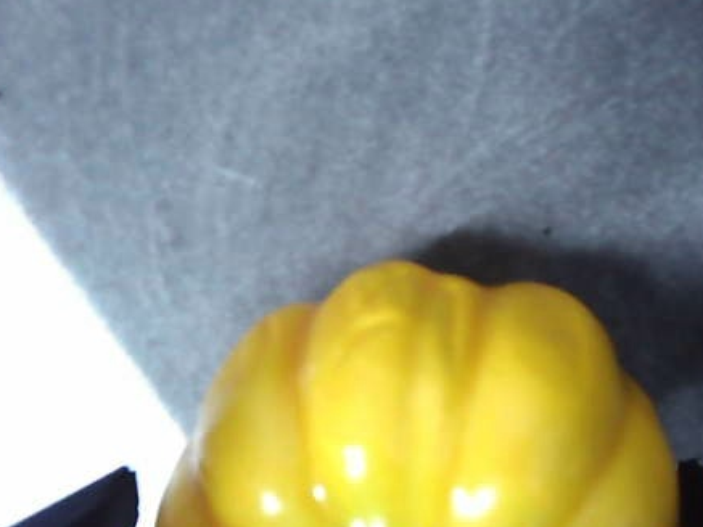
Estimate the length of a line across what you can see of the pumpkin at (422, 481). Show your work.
Physical span ≈ 7.1 cm
Edges: (171, 481), (676, 481)
Span in pixels = 676 - 171 = 505 px
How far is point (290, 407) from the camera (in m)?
0.10
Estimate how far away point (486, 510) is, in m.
0.09
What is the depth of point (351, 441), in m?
0.09
